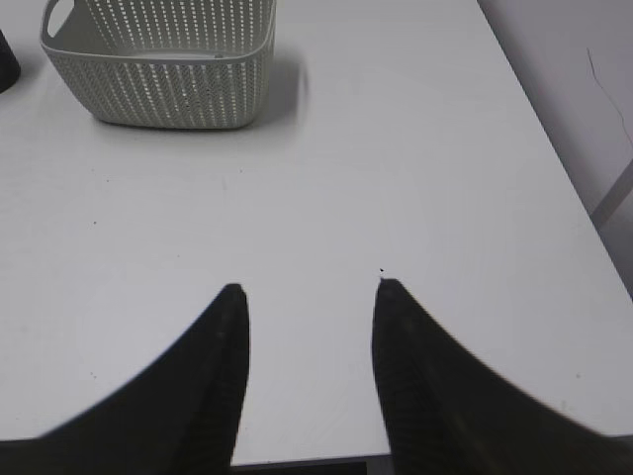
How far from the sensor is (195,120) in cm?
46.9

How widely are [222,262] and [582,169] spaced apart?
35.9 centimetres

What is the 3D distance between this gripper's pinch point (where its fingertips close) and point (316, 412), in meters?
0.225

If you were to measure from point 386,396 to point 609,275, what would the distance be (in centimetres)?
35.3

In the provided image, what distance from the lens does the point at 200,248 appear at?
1.308 ft

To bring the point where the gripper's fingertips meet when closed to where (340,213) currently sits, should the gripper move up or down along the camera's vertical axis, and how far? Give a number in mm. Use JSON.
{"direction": "up", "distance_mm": 31}

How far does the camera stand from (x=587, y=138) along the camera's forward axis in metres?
0.479

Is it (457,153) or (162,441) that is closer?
(162,441)

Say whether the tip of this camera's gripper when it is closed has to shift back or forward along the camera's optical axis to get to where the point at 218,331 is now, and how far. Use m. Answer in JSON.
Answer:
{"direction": "back", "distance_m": 0.029}

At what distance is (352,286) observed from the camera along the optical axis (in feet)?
1.240

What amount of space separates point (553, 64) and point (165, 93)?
40.6 centimetres

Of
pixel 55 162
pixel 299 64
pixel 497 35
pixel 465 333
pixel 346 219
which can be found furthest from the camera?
pixel 497 35

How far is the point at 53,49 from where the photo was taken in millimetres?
415

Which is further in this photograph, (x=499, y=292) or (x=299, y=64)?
(x=299, y=64)

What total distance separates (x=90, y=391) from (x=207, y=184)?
7.58 inches

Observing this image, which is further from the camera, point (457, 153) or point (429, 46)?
point (429, 46)

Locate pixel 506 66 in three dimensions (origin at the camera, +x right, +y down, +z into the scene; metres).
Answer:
(0.212, -0.172, 0.552)

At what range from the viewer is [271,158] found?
1.518 ft

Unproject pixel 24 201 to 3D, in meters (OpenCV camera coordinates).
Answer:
(-0.259, -0.016, 0.430)

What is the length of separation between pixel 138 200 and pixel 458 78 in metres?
0.358

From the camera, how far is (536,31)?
559 mm

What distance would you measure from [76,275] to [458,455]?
0.383 metres

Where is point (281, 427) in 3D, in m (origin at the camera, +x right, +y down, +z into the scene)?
(-0.024, 0.135, 0.315)

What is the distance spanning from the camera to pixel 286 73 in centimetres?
54.5

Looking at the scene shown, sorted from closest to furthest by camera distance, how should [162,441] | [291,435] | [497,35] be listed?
[162,441], [291,435], [497,35]

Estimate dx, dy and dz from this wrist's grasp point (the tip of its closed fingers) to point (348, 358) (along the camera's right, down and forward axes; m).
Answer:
(0.022, 0.073, 0.222)

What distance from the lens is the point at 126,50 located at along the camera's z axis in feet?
1.812
